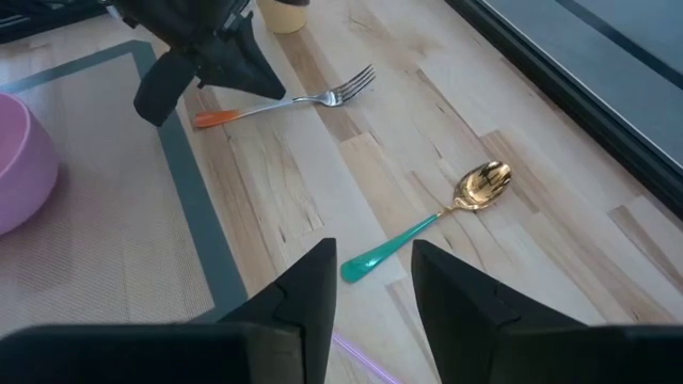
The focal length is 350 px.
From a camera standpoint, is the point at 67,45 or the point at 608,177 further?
the point at 67,45

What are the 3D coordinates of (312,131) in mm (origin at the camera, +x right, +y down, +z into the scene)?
(-31, -63, 353)

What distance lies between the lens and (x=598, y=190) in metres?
0.30

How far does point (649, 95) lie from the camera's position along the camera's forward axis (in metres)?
0.34

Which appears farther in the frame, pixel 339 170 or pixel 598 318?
pixel 339 170

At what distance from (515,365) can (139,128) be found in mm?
416

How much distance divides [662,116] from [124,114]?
55.4cm

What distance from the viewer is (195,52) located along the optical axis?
0.920ft

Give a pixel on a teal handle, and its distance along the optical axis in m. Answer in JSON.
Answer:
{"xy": [427, 225], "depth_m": 0.291}

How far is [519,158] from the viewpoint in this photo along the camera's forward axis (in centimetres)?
31.9

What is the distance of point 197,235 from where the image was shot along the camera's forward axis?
303 millimetres

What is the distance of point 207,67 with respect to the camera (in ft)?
1.01

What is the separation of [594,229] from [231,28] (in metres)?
0.35

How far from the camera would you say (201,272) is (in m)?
0.28

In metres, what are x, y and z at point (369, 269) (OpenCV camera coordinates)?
(0.022, 0.060, 0.275)

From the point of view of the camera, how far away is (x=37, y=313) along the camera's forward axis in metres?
0.28

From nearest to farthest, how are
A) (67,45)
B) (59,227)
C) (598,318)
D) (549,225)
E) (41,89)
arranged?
(598,318) < (549,225) < (59,227) < (41,89) < (67,45)

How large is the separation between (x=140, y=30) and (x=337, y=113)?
1.040 feet
